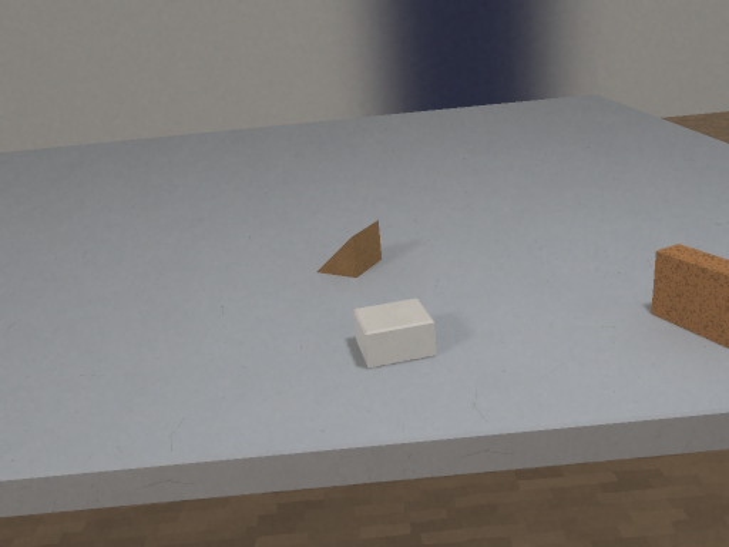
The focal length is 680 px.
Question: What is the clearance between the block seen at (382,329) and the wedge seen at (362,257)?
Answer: 4.9 inches

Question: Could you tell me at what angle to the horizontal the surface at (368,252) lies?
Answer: 90 degrees

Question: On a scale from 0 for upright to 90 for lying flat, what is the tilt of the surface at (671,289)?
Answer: 0 degrees

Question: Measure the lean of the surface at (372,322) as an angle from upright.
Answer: 90 degrees

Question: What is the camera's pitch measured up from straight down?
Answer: 68 degrees

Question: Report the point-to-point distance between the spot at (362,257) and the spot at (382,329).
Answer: 7.0 inches

